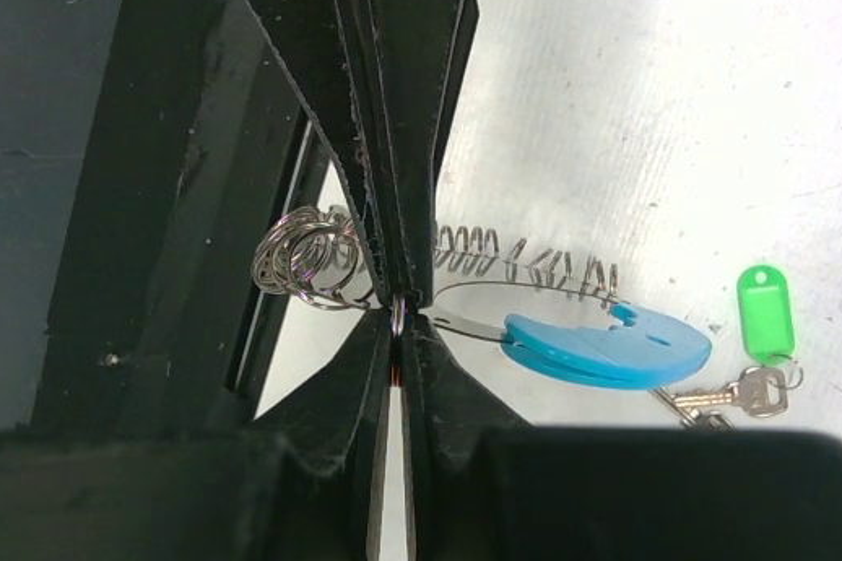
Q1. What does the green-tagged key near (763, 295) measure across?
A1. About 2.2 centimetres

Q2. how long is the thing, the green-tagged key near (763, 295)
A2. About 4.9 centimetres

